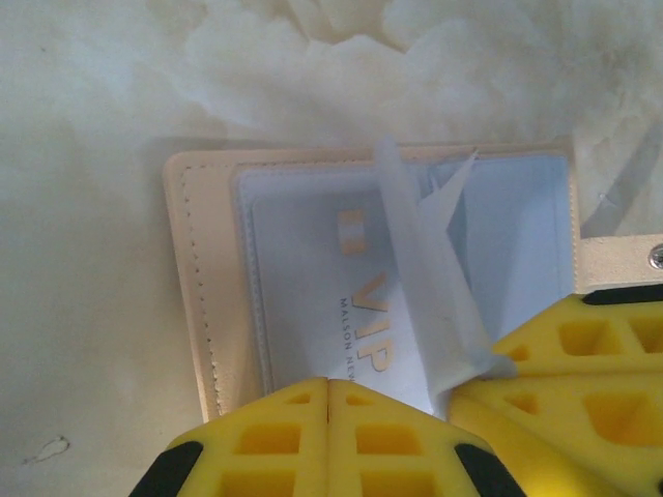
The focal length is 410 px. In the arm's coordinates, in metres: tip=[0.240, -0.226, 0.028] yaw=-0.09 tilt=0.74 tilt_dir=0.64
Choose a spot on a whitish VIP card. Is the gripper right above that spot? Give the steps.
Whitish VIP card: at (311, 280)
Where the gripper would land: (300, 386)
Error right in the picture ≈ 0.004 m
Error up in the picture ≈ 0.027 m
Picture right, in the arm's axes = (cos(yaw), sin(yaw)) = (cos(-0.09), sin(-0.09)) = (0.996, -0.090)
Picture up, in the arm's axes = (-sin(yaw), cos(yaw)) = (0.090, 0.996)
Move = error right × picture right + error up × picture up = 0.004 × (0.996, -0.090) + 0.027 × (0.090, 0.996) = (0.006, 0.027) m
Goal = tip + move = (0.240, -0.226) + (0.006, 0.027) = (0.246, -0.199) m
Length of the move = √(0.006² + 0.027²) = 0.028 m
Lined up (within 0.02 m)? 0.028 ≥ 0.02, so no
